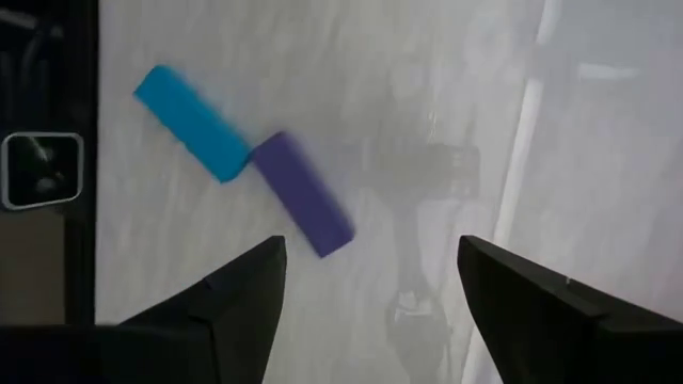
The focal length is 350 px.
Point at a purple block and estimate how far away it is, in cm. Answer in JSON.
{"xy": [302, 194], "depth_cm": 20.3}
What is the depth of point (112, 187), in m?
0.24
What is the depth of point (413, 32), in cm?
19.2
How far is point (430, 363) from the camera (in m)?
0.23
